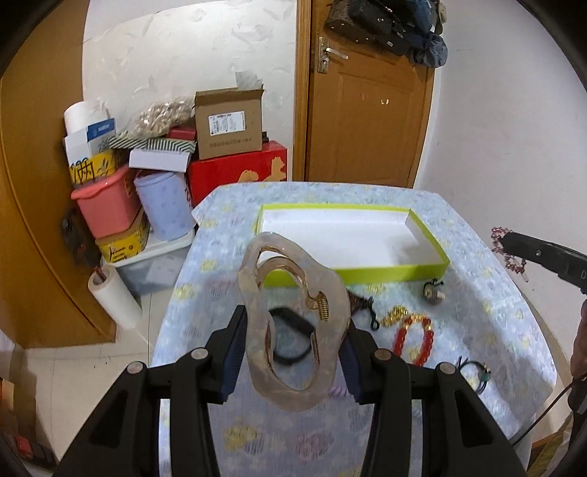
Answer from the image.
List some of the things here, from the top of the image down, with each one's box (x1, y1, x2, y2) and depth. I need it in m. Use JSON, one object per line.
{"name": "brown cardboard box", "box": [195, 88, 263, 159], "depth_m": 0.685}
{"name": "red box", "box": [166, 118, 197, 142], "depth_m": 0.620}
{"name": "red box", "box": [187, 141, 287, 205], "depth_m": 0.845}
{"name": "pink plastic bucket", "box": [71, 165, 140, 239], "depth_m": 0.565}
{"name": "white and green box", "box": [257, 203, 450, 287], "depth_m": 0.344}
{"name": "white paper roll", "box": [88, 265, 142, 329], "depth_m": 0.609}
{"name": "black cord bracelet", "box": [347, 290, 380, 331], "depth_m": 0.250}
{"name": "gold chain", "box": [381, 305, 409, 327], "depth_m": 0.244}
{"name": "black cord bracelet", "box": [269, 307, 315, 366], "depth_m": 0.222}
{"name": "red bead bracelet", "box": [393, 314, 434, 367], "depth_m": 0.197}

